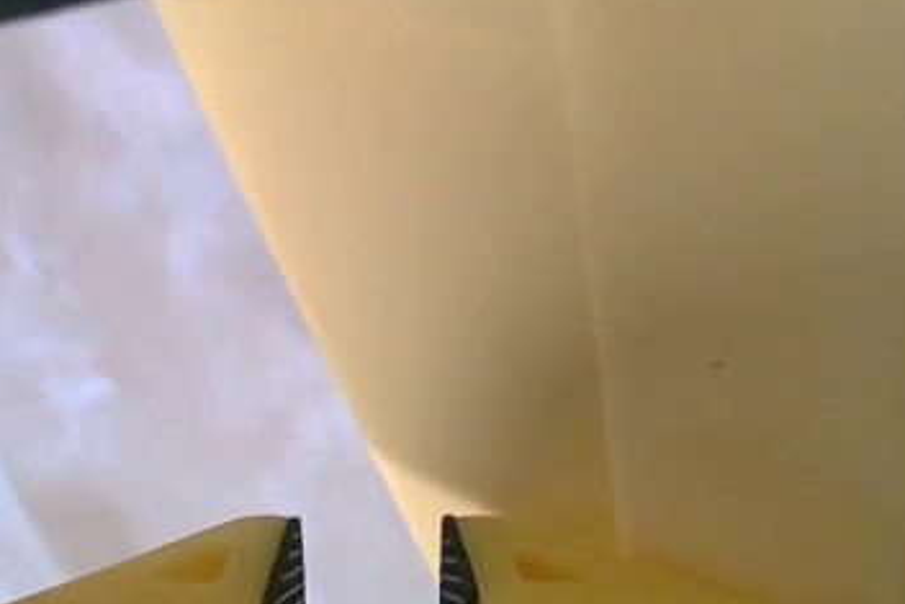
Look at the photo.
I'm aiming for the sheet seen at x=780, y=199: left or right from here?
Confirmed: right.
